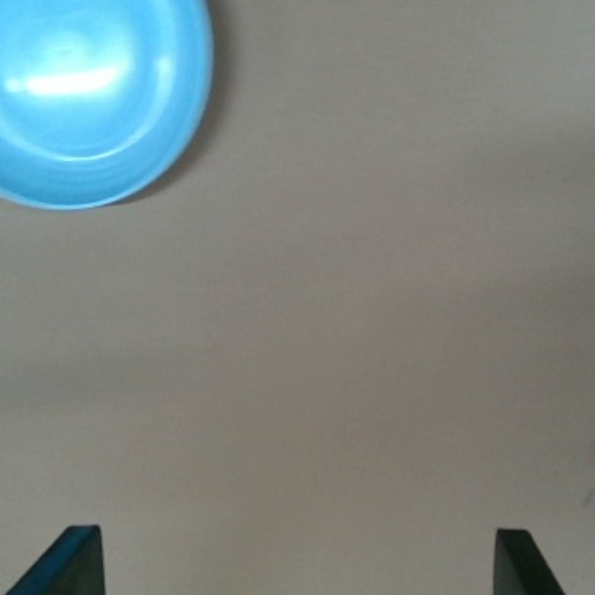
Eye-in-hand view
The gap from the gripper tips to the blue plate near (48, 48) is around 39.3 cm.
